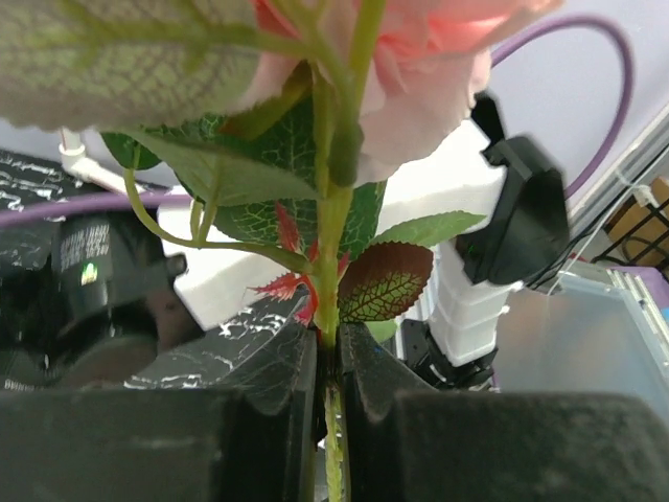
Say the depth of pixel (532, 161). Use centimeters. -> 23.6 cm.
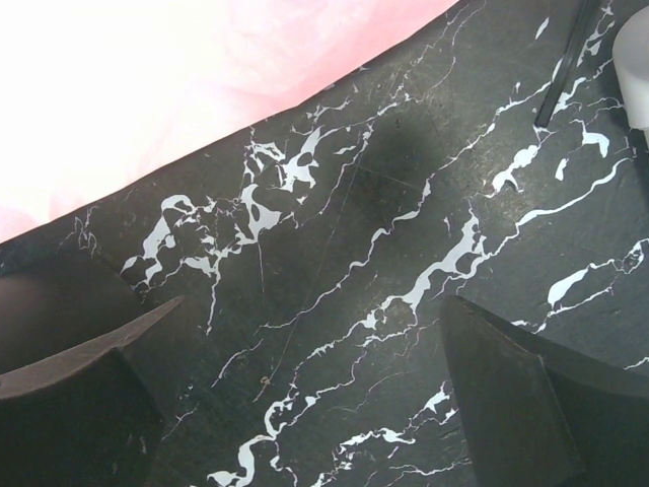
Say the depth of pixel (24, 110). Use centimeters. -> 24.5 cm.
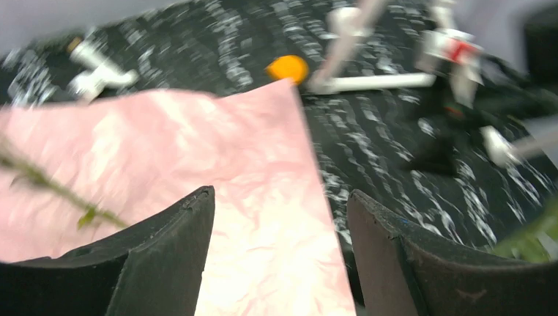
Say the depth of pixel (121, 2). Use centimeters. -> 52.0 cm.
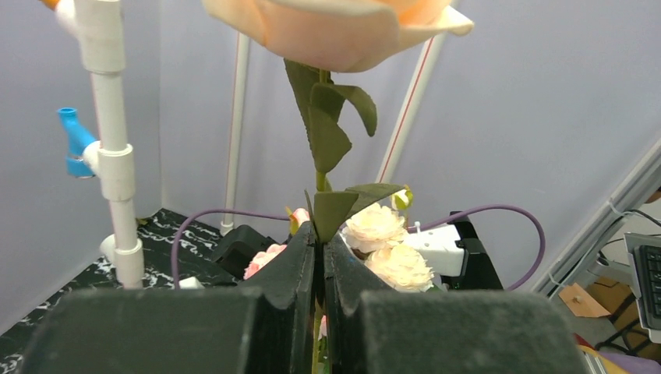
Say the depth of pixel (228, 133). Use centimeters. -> 83.4 cm.
